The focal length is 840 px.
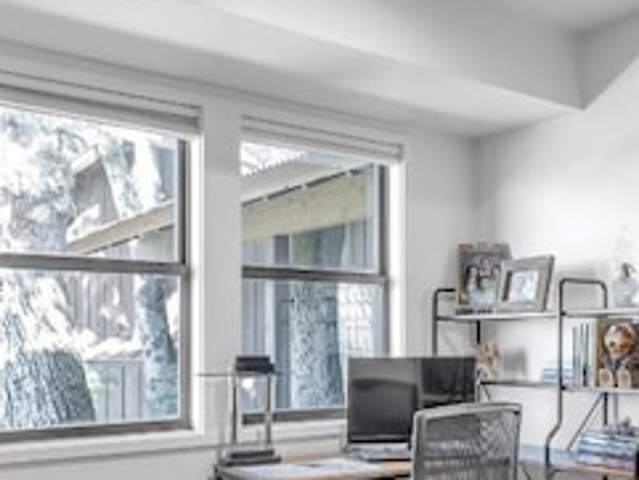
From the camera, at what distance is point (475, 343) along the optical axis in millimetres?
3962

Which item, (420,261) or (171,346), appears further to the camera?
(420,261)

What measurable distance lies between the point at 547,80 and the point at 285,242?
129cm

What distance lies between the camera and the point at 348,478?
287 centimetres

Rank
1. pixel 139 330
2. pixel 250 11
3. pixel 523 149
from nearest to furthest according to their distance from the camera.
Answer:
pixel 250 11 → pixel 139 330 → pixel 523 149

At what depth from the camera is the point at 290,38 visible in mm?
2859

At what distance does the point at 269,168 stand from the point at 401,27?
2.89ft

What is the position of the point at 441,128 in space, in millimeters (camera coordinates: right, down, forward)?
(578, -507, 3977)

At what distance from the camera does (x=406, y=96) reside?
11.4ft

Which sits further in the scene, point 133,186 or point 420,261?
point 420,261

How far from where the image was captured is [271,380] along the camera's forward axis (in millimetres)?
3331

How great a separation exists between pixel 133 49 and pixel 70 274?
83 cm

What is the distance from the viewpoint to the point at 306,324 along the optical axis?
370cm

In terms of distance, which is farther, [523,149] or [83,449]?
[523,149]

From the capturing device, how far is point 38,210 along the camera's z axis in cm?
310

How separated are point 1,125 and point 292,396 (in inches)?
61.0

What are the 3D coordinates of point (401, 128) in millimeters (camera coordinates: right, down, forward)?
(385, -496, 3906)

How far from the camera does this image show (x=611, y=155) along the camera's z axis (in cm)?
346

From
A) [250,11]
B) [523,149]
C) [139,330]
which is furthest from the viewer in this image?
[523,149]

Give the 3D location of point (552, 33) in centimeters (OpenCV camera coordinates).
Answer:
(98, -85, 357)

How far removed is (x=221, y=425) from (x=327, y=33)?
1495 mm

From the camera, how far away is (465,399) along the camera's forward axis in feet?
11.6

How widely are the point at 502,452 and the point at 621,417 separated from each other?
0.70m
